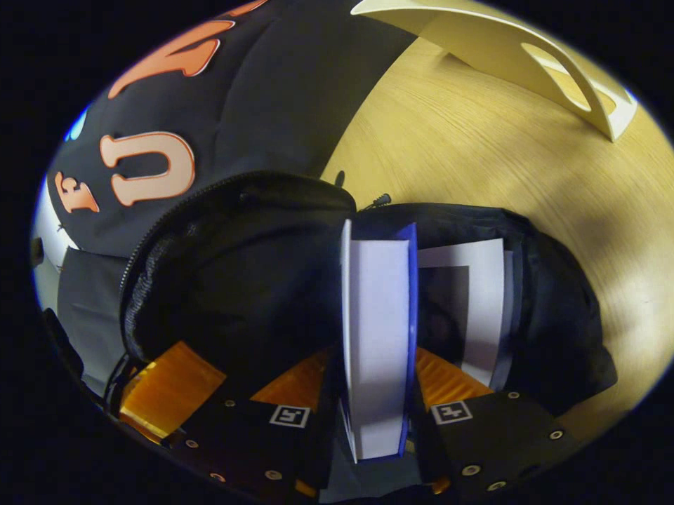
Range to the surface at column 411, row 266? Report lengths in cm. 10.0
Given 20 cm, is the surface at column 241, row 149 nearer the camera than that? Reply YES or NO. NO
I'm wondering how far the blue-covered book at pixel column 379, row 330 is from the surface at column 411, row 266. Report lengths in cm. 3.8
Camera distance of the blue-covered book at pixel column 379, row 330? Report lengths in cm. 9.8
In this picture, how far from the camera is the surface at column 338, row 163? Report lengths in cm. 53.4
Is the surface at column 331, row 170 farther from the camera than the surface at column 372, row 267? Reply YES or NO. YES
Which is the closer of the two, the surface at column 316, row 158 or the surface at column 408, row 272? surface at column 408, row 272
